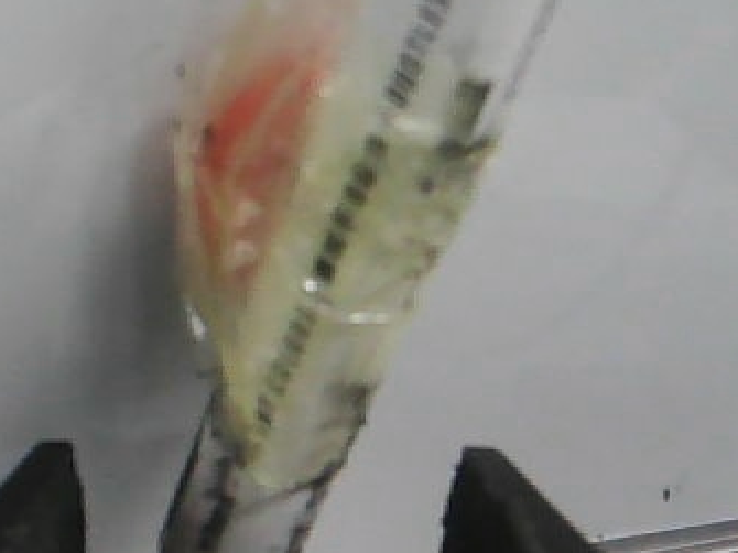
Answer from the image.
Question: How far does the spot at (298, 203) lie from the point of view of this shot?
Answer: 9.5 centimeters

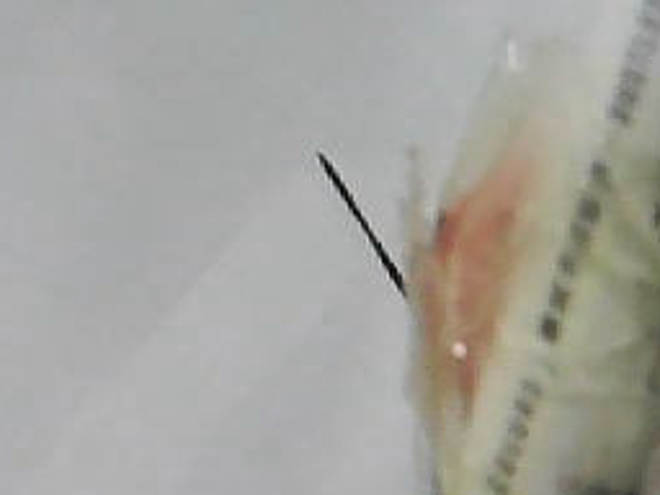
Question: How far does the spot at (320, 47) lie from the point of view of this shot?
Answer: 23.6 centimeters

